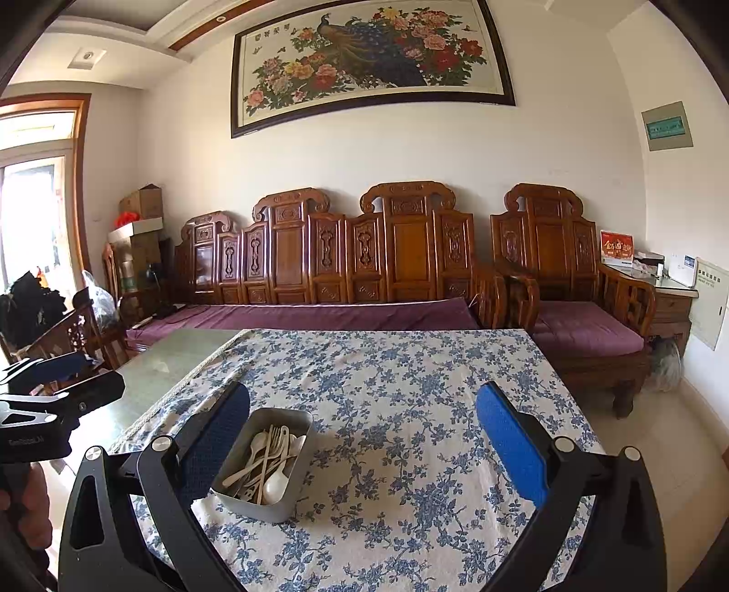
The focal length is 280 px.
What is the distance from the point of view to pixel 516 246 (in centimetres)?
133.4

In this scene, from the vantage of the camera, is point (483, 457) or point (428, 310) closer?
point (483, 457)

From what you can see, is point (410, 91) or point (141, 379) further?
point (410, 91)

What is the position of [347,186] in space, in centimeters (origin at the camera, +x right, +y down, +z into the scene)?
(-8.6, -69.6, 151.2)

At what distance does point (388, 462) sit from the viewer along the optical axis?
0.407 metres

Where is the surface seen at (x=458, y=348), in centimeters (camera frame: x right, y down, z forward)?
(26.6, 11.4, 74.9)

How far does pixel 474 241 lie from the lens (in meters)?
1.382

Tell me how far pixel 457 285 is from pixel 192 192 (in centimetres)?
196.2

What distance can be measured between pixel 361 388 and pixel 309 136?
4.948 feet

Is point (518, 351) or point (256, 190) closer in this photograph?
point (518, 351)

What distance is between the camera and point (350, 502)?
336mm

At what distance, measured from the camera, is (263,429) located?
0.484 m

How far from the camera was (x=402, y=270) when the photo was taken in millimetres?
1483

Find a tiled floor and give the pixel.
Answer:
(675, 437)

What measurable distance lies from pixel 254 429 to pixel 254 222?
5.022ft

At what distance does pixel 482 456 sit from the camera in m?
0.388

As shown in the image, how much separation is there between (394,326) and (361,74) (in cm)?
147.9

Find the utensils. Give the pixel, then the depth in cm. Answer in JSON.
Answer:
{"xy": [269, 460], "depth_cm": 41.0}

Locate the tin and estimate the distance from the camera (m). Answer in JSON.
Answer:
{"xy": [292, 497], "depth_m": 0.323}

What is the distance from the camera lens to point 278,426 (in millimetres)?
486
